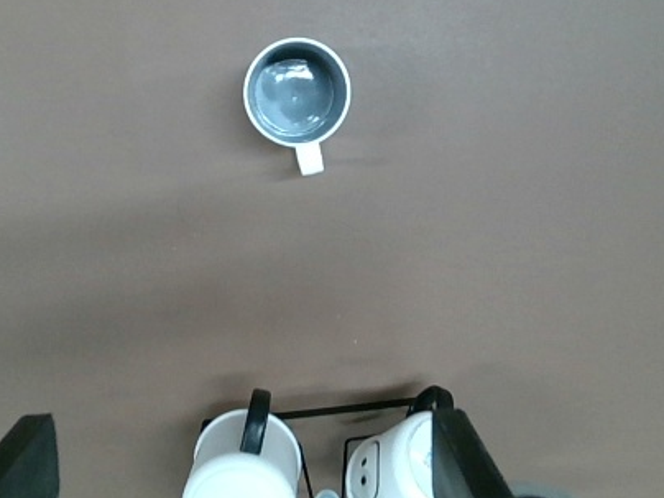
(1) fingertips to the cup at [240, 492] under 72 centimeters?
A) No
B) Yes
Solution: B)
